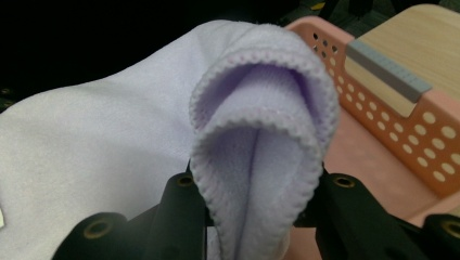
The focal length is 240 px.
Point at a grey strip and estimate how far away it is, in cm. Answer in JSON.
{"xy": [385, 70], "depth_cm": 19.1}
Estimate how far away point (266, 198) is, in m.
0.08
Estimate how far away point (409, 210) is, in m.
0.20
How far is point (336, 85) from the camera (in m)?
0.26
